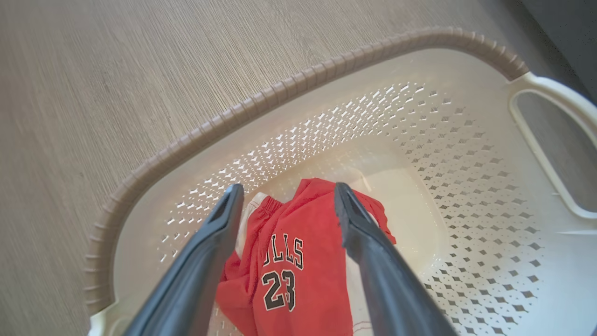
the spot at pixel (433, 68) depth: 15.8 centimetres
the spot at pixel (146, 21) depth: 30.2 centimetres
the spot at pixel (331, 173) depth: 26.8 centimetres
